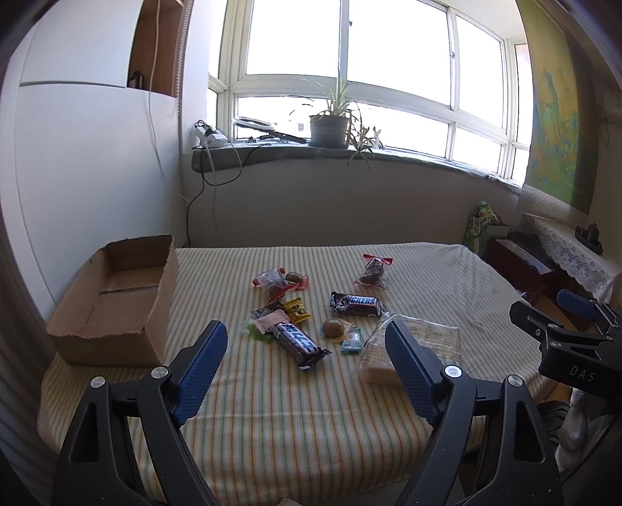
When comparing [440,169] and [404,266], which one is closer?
[404,266]

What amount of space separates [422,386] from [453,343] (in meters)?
0.196

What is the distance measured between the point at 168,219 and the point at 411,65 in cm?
177.5

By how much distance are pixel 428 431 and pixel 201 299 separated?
344 millimetres

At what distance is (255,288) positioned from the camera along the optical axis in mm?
372

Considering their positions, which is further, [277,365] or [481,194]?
[481,194]

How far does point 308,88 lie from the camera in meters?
1.199

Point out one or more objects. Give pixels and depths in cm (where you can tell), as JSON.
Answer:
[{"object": "white cabinet", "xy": [77, 174]}, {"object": "round brown sweet", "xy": [334, 327], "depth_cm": 28.6}, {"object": "red tie", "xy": [369, 257]}, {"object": "yellow packet", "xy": [296, 310], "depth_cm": 31.9}, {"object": "potted plant", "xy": [330, 127], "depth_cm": 70.4}, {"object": "bagged sandwich", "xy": [439, 336], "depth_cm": 22.3}]

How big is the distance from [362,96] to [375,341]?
60.28 inches

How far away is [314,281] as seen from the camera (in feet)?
1.298

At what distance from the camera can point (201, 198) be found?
71.9 centimetres

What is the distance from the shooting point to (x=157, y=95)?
44.5cm

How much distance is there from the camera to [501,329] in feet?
0.909

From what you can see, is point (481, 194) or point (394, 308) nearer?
point (394, 308)

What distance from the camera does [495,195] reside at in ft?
2.725

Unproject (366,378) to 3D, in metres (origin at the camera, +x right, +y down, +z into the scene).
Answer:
(0.062, 0.123, 0.219)

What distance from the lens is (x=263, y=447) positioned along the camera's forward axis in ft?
0.518

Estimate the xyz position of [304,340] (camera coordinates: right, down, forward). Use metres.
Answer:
(-0.002, 0.091, 0.255)
